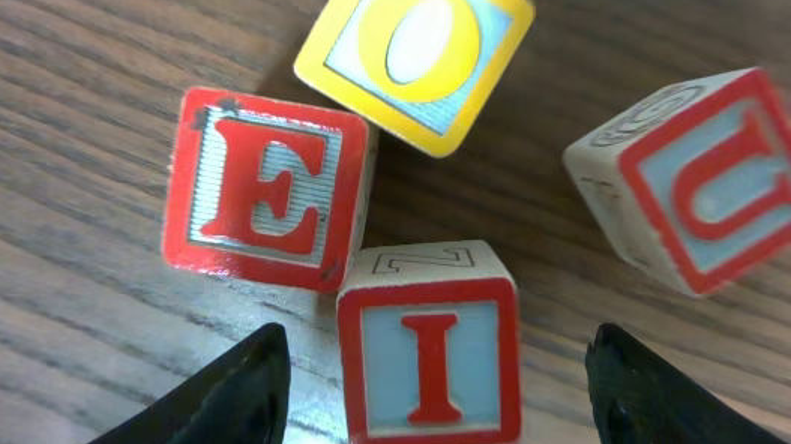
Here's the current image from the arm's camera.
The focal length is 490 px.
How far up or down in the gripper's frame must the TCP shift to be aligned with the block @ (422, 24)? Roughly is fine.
6 cm up
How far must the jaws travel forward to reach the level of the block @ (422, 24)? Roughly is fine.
1 cm
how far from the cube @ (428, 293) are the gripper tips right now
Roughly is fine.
2 cm
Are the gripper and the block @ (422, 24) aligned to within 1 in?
Nope
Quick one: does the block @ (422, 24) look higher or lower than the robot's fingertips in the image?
Higher
